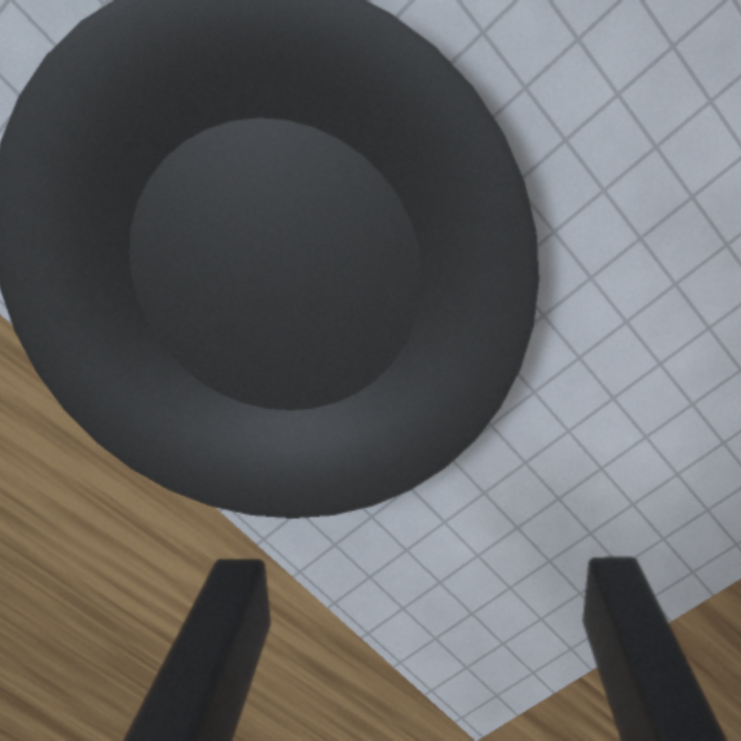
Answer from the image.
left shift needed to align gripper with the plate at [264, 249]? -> Yes
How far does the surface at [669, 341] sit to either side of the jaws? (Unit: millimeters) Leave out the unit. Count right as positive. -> 87
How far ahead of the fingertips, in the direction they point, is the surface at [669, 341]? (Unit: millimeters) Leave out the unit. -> 117
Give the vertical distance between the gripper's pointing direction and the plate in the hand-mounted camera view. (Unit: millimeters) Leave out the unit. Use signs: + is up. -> 47
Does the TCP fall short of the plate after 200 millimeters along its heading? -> No
